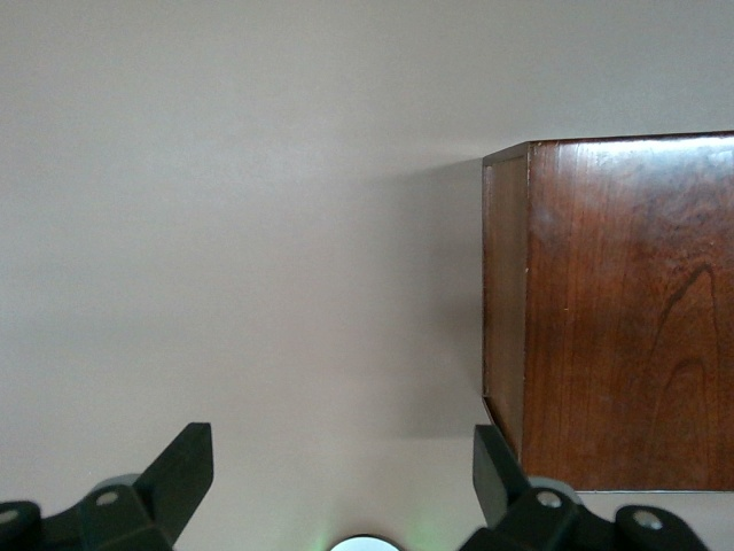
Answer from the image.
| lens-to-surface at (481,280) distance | 62.1 cm |
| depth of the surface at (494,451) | 12.9 cm |
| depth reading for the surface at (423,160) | 59.4 cm |
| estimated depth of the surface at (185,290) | 65.1 cm |
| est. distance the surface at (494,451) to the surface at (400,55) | 55.7 cm |
